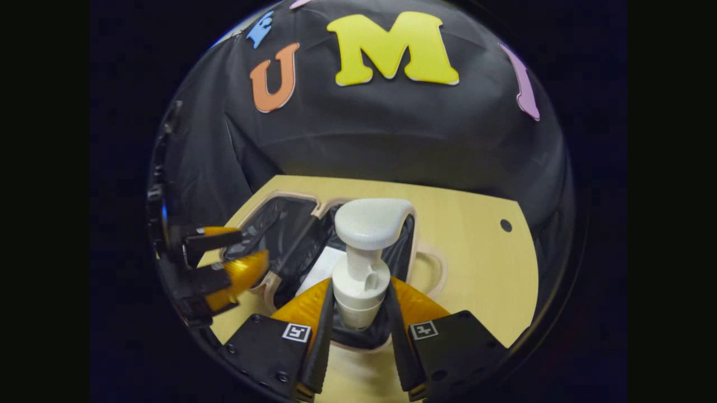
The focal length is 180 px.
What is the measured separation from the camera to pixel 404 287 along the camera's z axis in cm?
12.0

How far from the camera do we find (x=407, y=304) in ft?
0.316

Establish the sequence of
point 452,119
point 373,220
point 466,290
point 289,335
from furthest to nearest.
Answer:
1. point 452,119
2. point 466,290
3. point 373,220
4. point 289,335

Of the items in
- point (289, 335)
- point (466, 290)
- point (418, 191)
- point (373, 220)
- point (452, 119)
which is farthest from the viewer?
point (418, 191)

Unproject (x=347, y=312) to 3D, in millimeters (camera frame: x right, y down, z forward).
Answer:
(-8, 83, 125)

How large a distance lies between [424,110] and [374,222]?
1.761 ft

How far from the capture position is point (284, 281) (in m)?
0.335

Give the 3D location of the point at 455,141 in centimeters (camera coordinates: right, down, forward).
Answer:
(30.4, -27.2, 47.3)

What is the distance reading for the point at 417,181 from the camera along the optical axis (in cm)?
63.6

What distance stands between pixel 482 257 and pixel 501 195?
36.7 centimetres

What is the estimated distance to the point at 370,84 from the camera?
419mm

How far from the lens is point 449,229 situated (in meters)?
0.446

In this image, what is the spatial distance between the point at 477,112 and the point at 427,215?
1.301 ft

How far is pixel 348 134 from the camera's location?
569mm

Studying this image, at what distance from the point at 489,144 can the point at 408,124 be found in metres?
0.276

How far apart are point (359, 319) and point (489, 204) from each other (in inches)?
22.73

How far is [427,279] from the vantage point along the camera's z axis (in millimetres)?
357

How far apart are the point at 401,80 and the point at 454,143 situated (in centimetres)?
27.5

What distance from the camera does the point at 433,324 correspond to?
0.216ft

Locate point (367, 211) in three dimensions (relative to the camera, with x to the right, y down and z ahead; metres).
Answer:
(0.005, -0.004, 0.095)

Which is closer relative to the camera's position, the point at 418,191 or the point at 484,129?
the point at 484,129

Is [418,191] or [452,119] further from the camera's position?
[418,191]
